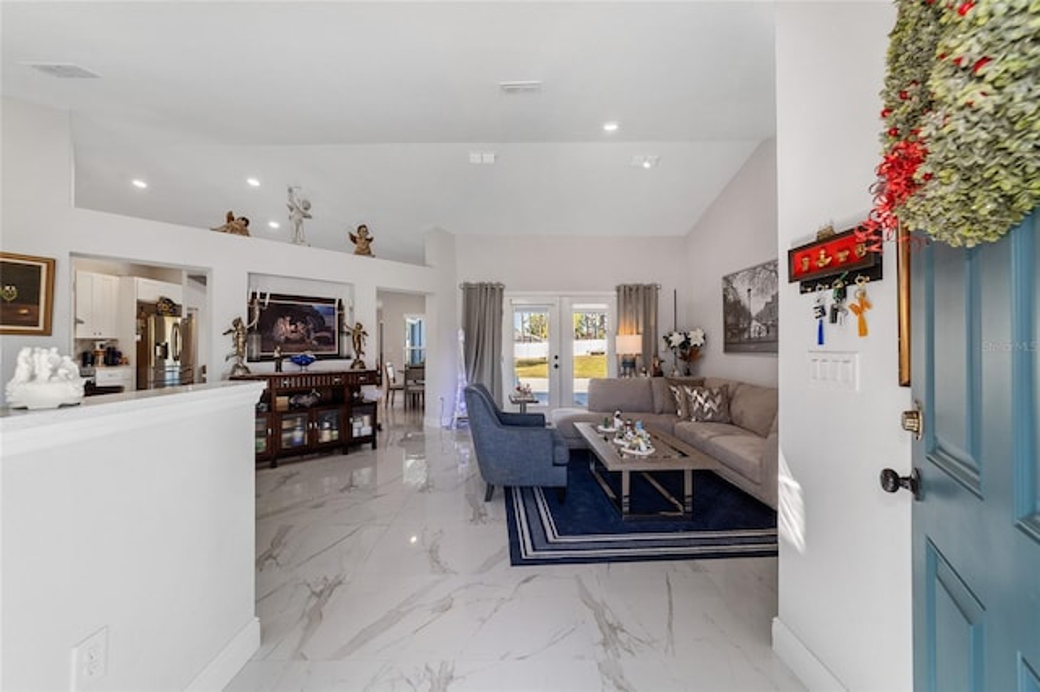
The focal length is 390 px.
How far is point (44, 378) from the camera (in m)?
1.059
